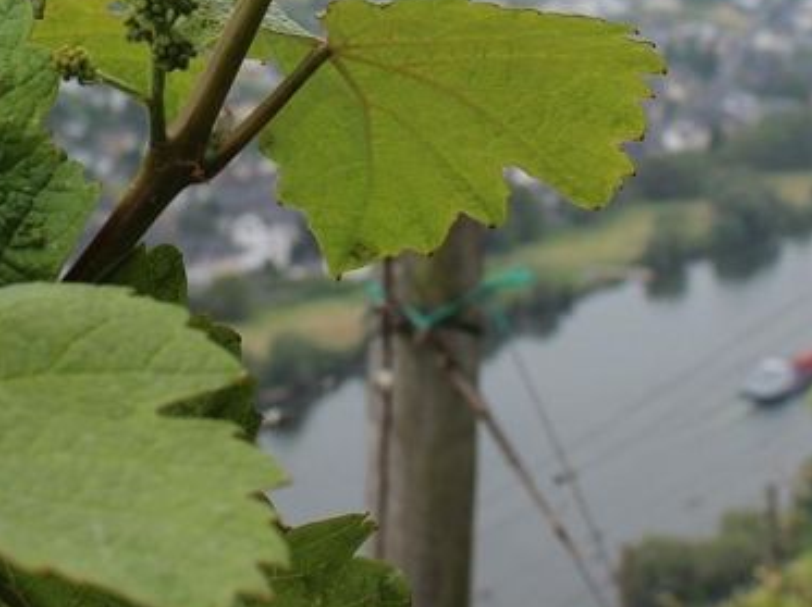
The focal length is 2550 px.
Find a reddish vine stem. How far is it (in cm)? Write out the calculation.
Location: (264, 112)
Opposite edges: (203, 175), (327, 46)
Apparent size = √((327 - 203)² + (175 - 46)²) = 179 px
True size ≈ 4.9 cm
Depth = focal length · true size / apparent size = 2550 · 4.9 / 179 = 69.8 cm
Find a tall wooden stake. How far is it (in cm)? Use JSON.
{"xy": [429, 438], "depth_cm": 179.0}
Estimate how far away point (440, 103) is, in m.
0.755
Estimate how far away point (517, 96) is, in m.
0.750
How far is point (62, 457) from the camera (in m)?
0.576
